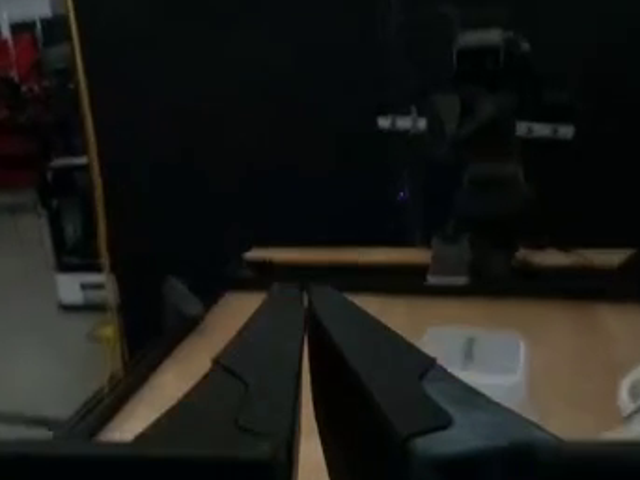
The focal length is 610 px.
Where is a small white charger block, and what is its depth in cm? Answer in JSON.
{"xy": [476, 352], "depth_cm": 36.6}
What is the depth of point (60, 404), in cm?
219.3
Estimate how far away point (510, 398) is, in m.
0.343
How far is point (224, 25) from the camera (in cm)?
139.3
